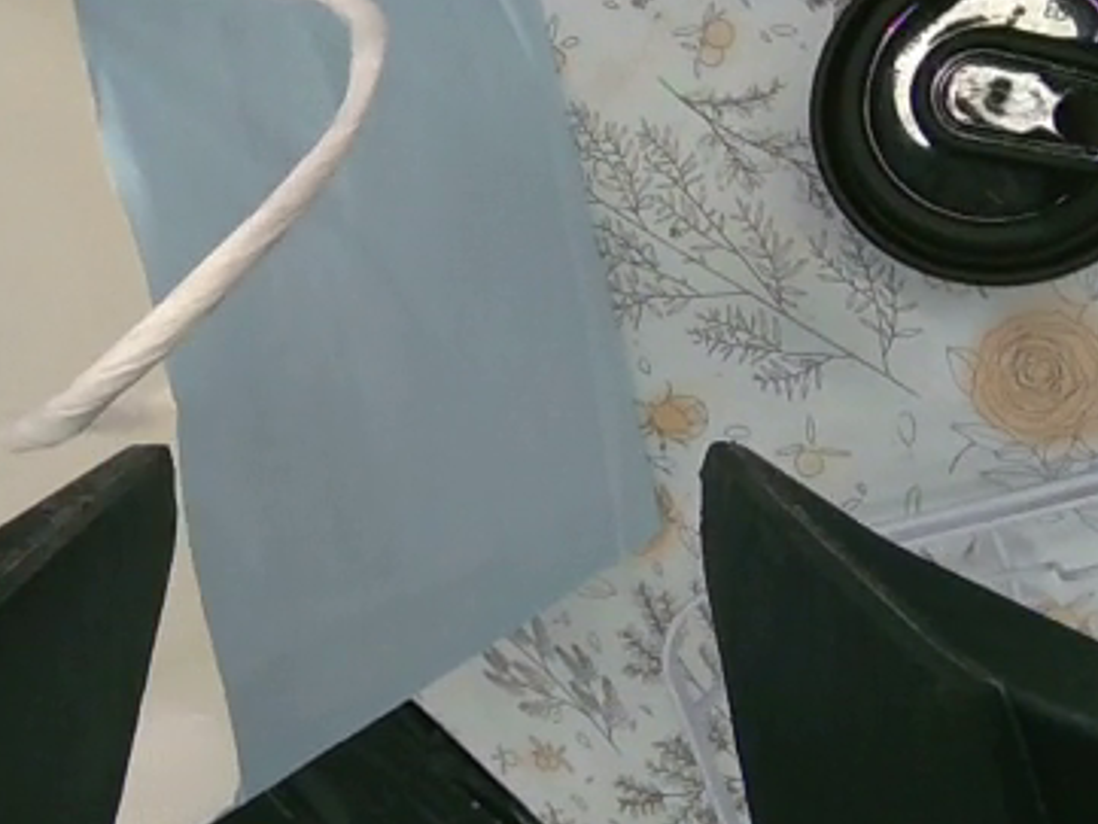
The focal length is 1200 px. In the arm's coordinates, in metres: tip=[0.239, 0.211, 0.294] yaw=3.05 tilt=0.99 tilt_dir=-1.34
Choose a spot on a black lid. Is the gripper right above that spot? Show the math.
Black lid: at (1008, 104)
Where the gripper would land: (799, 407)
Error right in the picture: about 0.065 m
Error up in the picture: about 0.075 m
Picture right, in the arm's axes = (cos(yaw), sin(yaw)) = (cos(3.05), sin(3.05)) = (-0.996, 0.091)
Picture up, in the arm's axes = (-sin(yaw), cos(yaw)) = (-0.091, -0.996)
Move = error right * picture right + error up * picture up = 0.065 * (-0.996, 0.091) + 0.075 * (-0.091, -0.996) = (-0.072, -0.069) m
Goal = tip + move = (0.239, 0.211) + (-0.072, -0.069) = (0.167, 0.142) m
Distance to move = sqrt((-0.072)^2 + (-0.069)^2) = 0.100 m
Lined up (within 0.02 m)? 0.100 >= 0.02, so no
